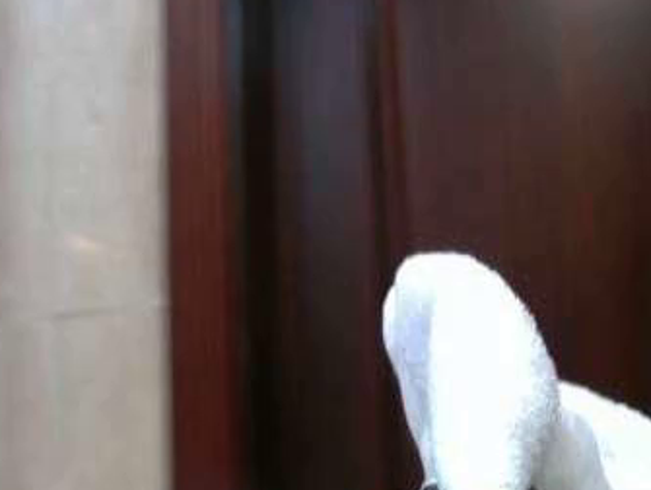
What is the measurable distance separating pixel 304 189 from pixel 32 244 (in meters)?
0.292

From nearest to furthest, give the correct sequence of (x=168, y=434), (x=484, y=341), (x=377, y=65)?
(x=484, y=341), (x=168, y=434), (x=377, y=65)

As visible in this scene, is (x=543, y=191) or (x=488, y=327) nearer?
(x=488, y=327)

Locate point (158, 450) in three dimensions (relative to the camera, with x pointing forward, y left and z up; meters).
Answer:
(0.676, 0.164, -0.156)

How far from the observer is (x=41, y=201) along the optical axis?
0.760 metres

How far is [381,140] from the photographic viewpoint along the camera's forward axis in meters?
0.774

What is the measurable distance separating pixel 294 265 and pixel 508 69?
31.3 cm

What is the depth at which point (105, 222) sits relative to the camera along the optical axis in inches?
29.06

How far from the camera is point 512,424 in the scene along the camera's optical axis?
19.2 centimetres

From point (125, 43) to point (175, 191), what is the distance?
6.79 inches

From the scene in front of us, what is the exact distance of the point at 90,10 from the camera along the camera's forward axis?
79.3 cm

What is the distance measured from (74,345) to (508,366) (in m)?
0.606

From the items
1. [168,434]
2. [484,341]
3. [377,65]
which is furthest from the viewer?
[377,65]

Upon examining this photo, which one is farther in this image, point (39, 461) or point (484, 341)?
point (39, 461)

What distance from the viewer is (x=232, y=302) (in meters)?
0.666

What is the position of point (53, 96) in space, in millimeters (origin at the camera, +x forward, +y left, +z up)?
(782, 294, 122)

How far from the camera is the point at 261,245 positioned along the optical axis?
29.36 inches

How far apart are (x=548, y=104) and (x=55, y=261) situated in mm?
569

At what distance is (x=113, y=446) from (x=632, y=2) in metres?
0.698

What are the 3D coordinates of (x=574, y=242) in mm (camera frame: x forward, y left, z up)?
(702, -290, 4)

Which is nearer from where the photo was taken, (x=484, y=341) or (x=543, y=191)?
(x=484, y=341)

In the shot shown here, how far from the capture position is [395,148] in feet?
2.522

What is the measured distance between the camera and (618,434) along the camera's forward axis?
22.4cm
